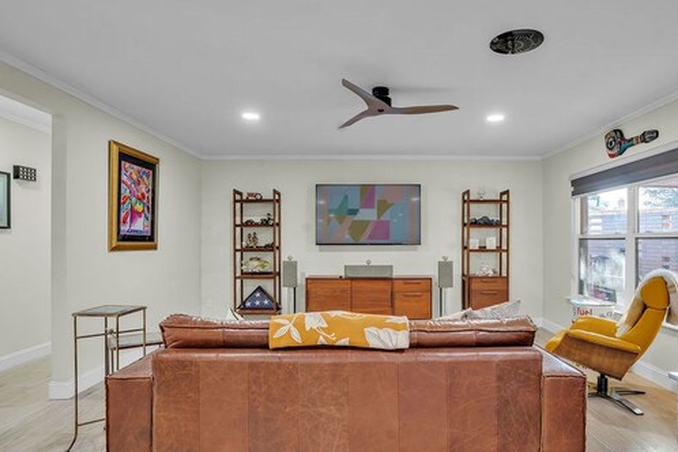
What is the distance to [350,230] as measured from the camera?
531 cm

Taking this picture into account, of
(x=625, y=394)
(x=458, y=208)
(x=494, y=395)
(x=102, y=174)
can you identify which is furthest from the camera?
(x=458, y=208)

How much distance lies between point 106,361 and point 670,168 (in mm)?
4346

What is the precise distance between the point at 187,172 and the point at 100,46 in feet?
8.75

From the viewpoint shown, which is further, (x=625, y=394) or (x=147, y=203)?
(x=147, y=203)

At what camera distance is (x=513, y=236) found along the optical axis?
204 inches

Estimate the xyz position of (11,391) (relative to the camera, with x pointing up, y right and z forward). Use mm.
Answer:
(-1318, -2569, 3227)

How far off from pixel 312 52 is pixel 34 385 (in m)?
3.45

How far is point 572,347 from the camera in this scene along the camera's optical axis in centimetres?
265

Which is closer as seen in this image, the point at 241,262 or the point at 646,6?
the point at 646,6

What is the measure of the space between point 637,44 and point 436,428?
2.45 m

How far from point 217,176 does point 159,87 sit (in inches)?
96.5

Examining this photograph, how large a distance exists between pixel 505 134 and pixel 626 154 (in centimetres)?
116

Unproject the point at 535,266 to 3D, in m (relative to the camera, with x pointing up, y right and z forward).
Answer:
(-0.57, 2.76, 5.13)

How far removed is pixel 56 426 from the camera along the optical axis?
2627mm

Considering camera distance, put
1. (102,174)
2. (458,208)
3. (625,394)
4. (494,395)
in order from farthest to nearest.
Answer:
(458,208) > (102,174) > (625,394) > (494,395)

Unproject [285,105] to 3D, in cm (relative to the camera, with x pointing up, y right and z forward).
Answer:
(104, -45, 344)

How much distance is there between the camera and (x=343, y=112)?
3.55 m

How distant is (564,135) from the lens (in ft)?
13.5

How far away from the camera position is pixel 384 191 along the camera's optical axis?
5.27 metres

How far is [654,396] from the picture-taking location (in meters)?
2.71

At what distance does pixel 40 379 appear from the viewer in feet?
11.4

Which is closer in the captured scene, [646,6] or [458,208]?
[646,6]
